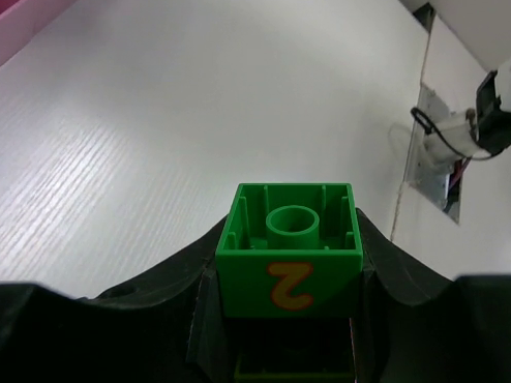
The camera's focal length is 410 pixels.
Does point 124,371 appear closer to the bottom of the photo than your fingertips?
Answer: Yes.
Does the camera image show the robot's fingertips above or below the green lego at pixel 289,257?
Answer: Above.
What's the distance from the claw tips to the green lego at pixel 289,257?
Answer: 0.059 m.
